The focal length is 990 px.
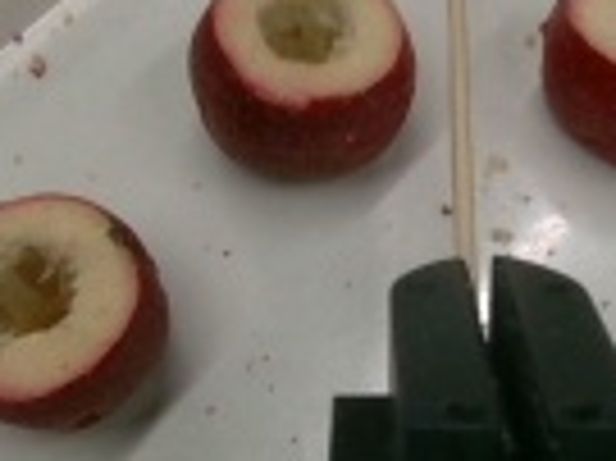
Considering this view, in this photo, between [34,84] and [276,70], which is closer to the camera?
[276,70]

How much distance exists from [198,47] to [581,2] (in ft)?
0.173

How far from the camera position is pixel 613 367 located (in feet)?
0.262

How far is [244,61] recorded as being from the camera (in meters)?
0.132

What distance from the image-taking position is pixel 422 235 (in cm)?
14.1

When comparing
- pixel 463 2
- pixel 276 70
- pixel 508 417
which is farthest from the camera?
pixel 463 2

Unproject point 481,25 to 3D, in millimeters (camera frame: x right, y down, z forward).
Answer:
(28, -33, 160)

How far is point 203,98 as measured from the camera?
13.7 cm

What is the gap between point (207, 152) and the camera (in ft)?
0.493

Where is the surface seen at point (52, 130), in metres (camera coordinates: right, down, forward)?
(-0.039, -0.015, 0.155)

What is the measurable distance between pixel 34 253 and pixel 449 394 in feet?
0.216

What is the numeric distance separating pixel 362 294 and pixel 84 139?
0.050 metres

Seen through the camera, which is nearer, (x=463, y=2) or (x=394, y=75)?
(x=394, y=75)

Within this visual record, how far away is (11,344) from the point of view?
0.118 m

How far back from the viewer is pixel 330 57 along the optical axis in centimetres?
13.7

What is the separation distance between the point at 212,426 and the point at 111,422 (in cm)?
1.3

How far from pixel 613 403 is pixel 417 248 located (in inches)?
2.62

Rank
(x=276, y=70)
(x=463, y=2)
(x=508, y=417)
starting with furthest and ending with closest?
(x=463, y=2), (x=276, y=70), (x=508, y=417)

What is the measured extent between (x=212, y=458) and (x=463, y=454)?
0.192 feet

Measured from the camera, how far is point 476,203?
0.143 m

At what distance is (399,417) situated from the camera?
7.8cm

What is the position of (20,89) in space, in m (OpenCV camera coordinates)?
(-0.045, -0.022, 0.160)
